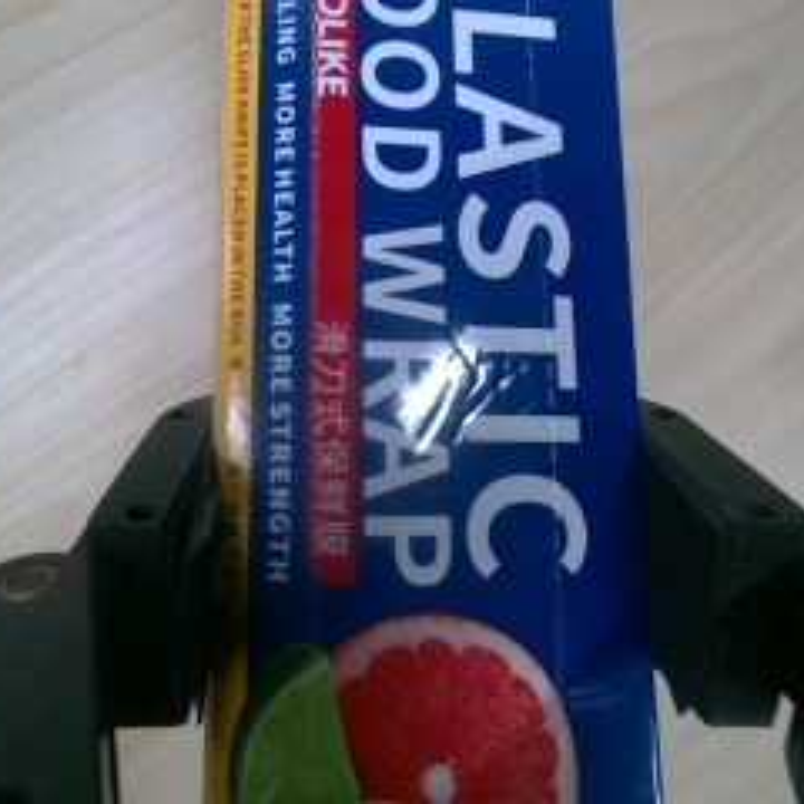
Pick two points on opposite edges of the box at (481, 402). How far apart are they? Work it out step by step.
Physical size ≈ 5.2 cm
Opposite edges: (219, 402), (634, 402)
Size in the image = 634 − 219 = 415 px
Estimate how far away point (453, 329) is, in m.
0.091
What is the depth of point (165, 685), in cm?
7.4
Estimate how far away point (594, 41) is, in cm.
10.6
